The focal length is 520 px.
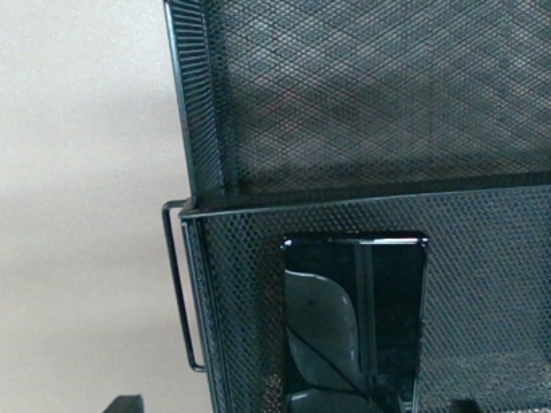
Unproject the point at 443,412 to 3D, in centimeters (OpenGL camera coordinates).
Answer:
(12.4, -15.2, -36.7)

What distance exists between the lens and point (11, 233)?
1.269 ft

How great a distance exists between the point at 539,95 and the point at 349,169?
14.4 cm

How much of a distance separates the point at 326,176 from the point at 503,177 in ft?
0.51

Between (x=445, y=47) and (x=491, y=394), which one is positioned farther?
(x=491, y=394)

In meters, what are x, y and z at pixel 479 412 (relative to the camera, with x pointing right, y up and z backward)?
(0.054, -0.055, -0.131)

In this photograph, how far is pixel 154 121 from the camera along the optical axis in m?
0.36

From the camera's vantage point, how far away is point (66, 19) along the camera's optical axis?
345 mm

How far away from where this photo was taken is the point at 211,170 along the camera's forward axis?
0.28 metres

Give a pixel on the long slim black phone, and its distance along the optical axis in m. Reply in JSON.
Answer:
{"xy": [354, 368], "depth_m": 0.256}

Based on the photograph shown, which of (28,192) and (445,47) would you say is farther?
(28,192)

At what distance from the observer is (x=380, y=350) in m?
0.25

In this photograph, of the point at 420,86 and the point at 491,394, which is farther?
the point at 491,394

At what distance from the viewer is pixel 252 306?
0.840 feet

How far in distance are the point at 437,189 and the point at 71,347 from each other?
31.8 centimetres

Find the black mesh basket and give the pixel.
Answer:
(440,185)

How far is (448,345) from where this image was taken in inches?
15.88

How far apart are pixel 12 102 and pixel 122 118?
0.229 ft

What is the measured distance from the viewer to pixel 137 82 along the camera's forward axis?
13.98 inches
